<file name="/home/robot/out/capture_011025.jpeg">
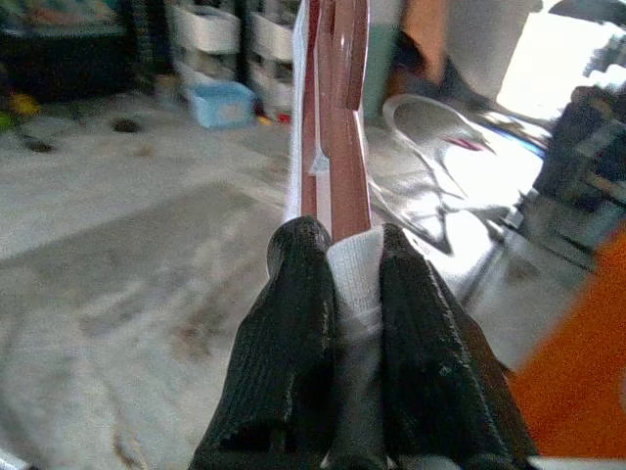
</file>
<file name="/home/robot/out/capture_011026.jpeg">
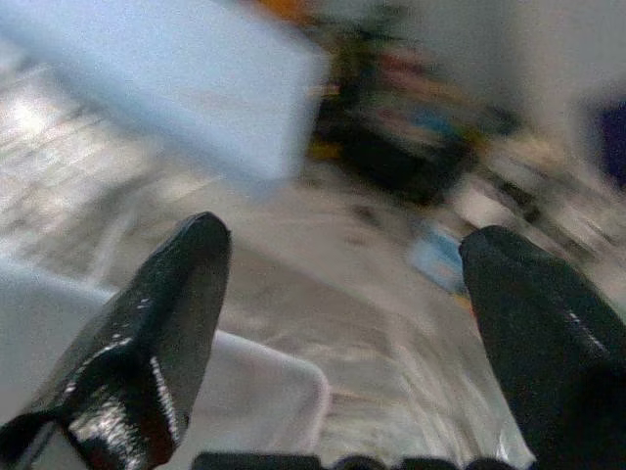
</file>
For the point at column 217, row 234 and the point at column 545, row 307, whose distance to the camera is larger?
The more distant is the point at column 217, row 234.
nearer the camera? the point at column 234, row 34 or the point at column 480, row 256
The point at column 480, row 256 is nearer the lens.
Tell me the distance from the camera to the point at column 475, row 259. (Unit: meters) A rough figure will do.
The point at column 475, row 259 sits about 0.09 metres away.
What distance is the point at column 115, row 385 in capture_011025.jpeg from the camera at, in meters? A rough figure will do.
The camera is 0.91 metres from the point at column 115, row 385 in capture_011025.jpeg.
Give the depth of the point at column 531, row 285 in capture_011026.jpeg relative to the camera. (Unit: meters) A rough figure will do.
About 0.07 metres.
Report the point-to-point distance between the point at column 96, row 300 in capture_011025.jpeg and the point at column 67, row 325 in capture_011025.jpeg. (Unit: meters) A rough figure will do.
Around 0.10 metres.
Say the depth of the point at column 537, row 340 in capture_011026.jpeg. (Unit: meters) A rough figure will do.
I'd say 0.07 metres.
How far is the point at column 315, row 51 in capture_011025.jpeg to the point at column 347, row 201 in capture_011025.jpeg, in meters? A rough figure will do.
Just about 0.07 metres.
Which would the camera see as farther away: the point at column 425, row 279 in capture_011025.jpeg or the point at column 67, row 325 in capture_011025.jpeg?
The point at column 67, row 325 in capture_011025.jpeg, I'd say.
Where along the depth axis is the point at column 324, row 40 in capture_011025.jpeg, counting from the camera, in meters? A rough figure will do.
Roughly 0.13 metres.
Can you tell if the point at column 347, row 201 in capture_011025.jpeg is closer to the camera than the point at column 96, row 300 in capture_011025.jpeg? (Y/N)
Y
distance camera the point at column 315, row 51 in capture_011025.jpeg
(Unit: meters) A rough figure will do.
0.14 metres, roughly.
